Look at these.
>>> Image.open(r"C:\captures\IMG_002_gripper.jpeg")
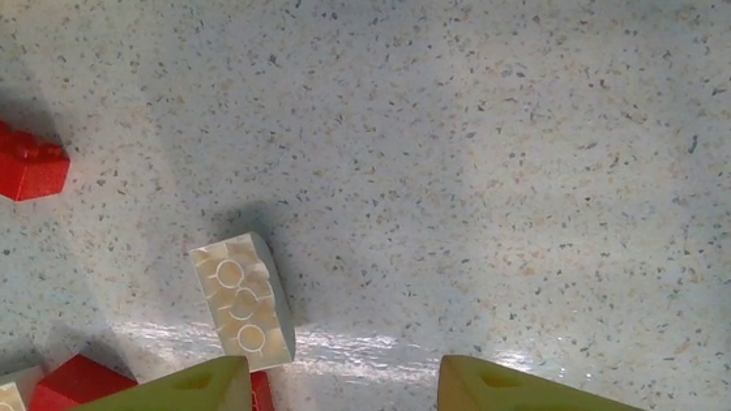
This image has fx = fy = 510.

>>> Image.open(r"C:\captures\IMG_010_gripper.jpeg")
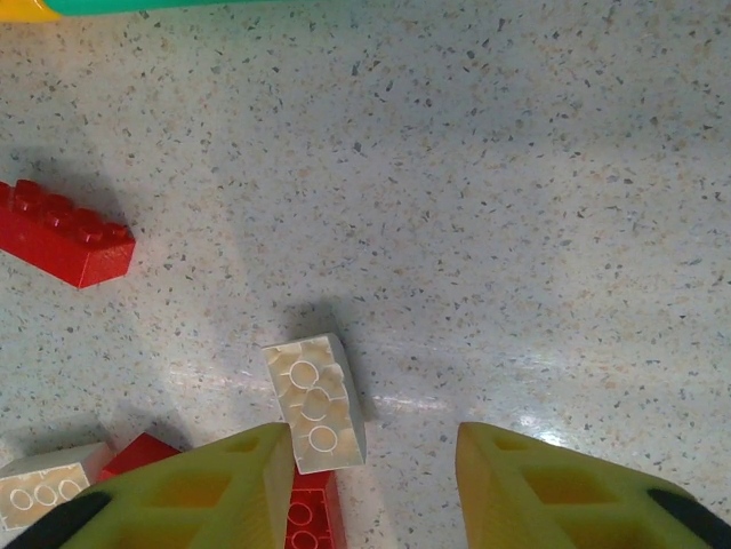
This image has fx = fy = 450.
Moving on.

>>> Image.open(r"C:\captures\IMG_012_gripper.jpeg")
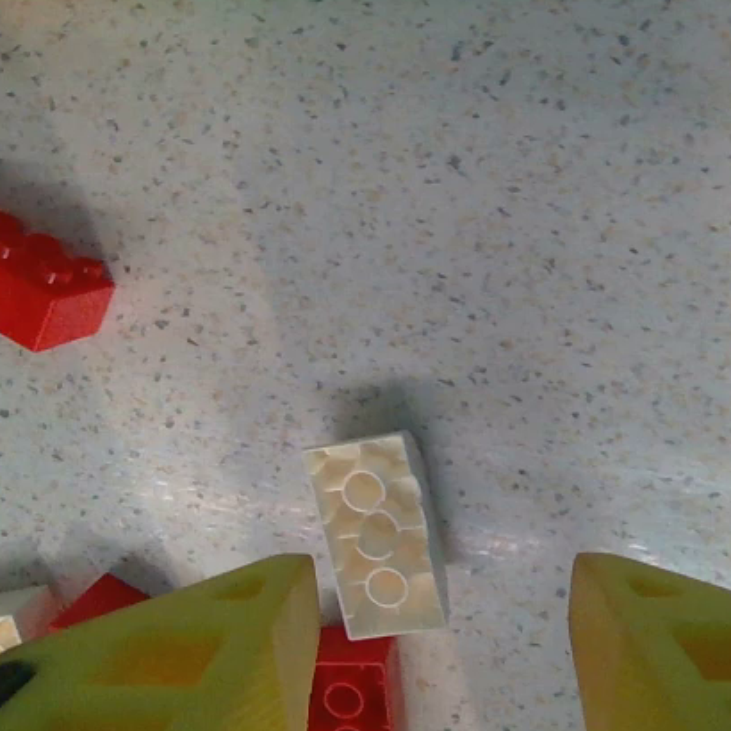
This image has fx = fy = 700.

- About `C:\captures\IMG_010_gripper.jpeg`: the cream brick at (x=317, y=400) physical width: 3.5 centimetres
